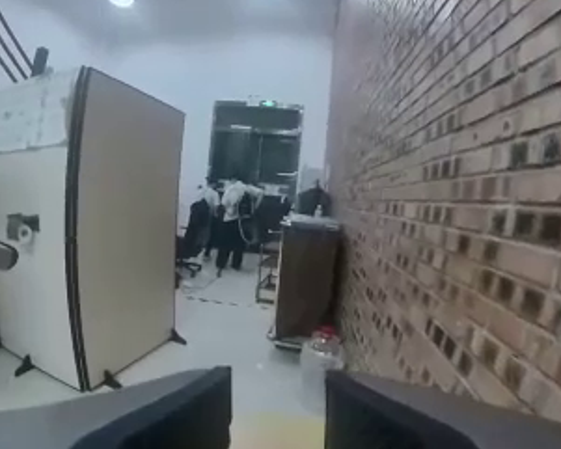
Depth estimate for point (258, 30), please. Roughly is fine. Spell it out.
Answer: Five hundred four centimetres.
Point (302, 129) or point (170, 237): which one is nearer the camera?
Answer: Point (170, 237).
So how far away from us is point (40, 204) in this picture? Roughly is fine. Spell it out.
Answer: One hundred twenty-four centimetres.
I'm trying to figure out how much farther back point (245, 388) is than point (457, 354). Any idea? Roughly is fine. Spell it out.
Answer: One hundred fourteen centimetres.
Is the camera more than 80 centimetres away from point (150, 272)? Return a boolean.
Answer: True
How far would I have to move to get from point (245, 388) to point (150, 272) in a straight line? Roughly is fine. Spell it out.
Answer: One hundred two centimetres.
